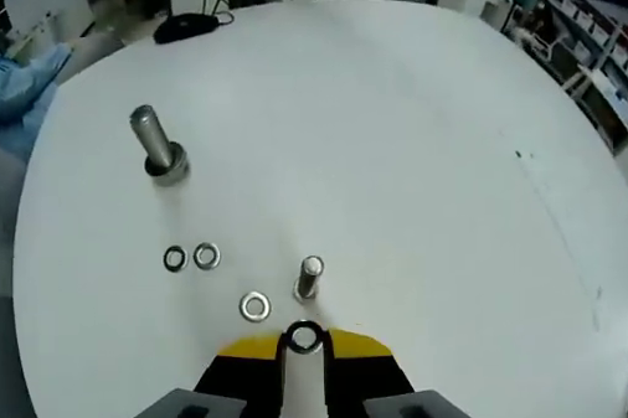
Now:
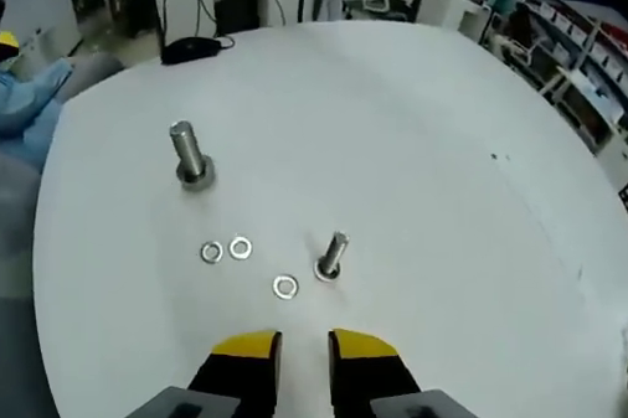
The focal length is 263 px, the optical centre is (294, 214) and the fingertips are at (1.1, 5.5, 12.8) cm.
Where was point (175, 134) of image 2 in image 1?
[135, 120]
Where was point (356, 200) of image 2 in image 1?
[350, 199]
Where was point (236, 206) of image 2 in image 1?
[208, 203]
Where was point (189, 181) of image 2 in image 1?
[157, 174]
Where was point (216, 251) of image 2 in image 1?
[181, 257]
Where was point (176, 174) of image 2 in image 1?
[145, 165]
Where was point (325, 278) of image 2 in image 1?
[302, 298]
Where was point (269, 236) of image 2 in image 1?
[243, 241]
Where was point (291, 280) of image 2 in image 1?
[262, 298]
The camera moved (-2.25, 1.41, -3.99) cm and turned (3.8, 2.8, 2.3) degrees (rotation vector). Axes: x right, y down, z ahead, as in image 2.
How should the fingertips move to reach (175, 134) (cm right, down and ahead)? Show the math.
Match in image 1: (135, 120)
Lens distortion: too large to triangulate
Estimated depth: about 17.9 cm
Right of the camera: about -9.1 cm
Down from the camera: about -6.1 cm
From the fingertips = (right, down, depth) - fingertips = (-9.1, -6.1, 17.9) - (1.1, 5.5, 12.8) = (-10.2, -11.6, 5.1) cm
Between the fingers? no
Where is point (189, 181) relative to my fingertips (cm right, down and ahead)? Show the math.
Match in image 1: (157, 174)
Lens distortion: too large to triangulate
Estimated depth: about 21.6 cm
Right of the camera: about -9.3 cm
Down from the camera: about -2.9 cm
From the fingertips = (right, down, depth) - fingertips = (-9.3, -2.9, 21.6) - (1.1, 5.5, 12.8) = (-10.4, -8.4, 8.8) cm
Between the fingers? no
